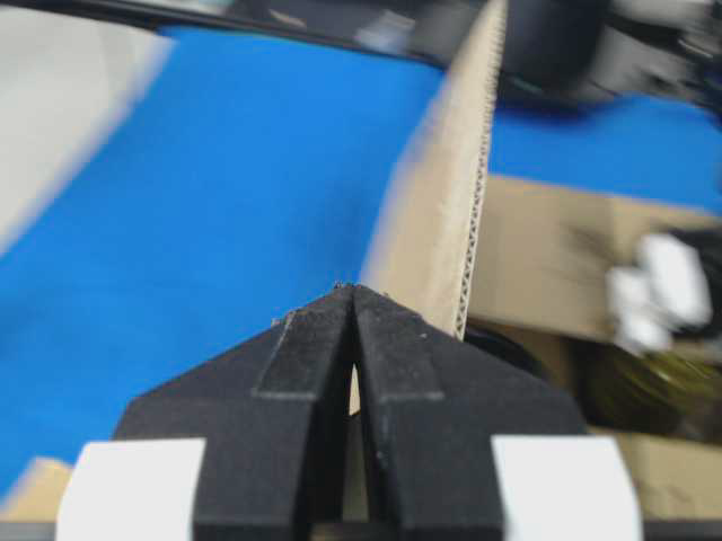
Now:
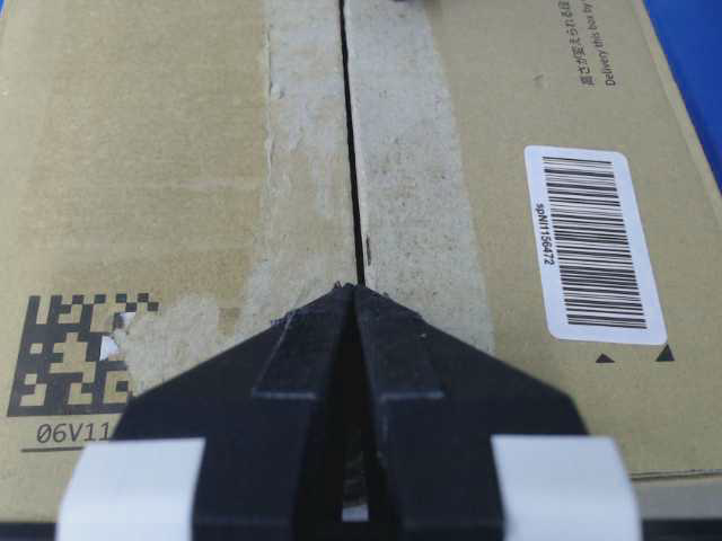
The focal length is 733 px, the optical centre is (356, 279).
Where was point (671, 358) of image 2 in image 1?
out of view
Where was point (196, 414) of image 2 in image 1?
on the gripper
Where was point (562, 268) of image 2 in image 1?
out of view
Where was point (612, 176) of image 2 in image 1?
out of view
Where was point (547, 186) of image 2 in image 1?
out of view
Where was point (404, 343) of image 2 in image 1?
on the gripper
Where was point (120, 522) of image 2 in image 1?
on the gripper
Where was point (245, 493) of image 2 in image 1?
on the gripper
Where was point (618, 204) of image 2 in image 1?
out of view
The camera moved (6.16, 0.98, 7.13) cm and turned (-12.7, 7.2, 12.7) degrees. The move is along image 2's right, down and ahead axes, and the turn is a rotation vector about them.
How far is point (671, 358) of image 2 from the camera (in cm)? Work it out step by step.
In image 1: out of view, so can't triangulate
Depth: about 17.2 cm
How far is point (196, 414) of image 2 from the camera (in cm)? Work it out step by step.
In image 1: it moves with the camera, so can't triangulate
Depth: about 9.2 cm
